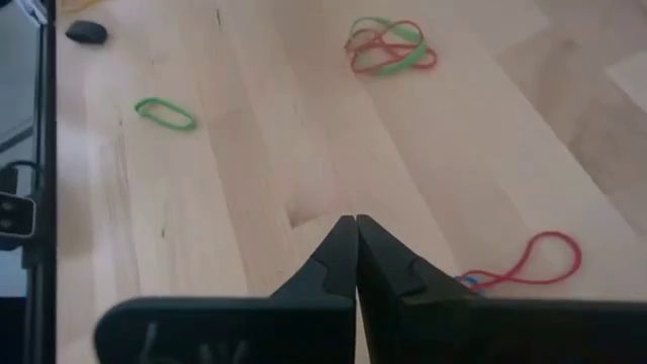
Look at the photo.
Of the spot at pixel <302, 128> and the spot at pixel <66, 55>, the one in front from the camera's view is the spot at pixel <302, 128>.
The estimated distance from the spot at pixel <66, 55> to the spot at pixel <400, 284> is 53.3 cm.
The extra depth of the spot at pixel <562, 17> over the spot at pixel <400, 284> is 17.0 cm.
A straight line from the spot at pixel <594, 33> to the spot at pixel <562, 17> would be 2.4 cm long.
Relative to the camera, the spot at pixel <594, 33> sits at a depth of 22.3 cm.
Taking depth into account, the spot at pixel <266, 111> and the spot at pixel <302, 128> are 4.2 cm apart.
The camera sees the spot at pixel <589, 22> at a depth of 22.6 cm.
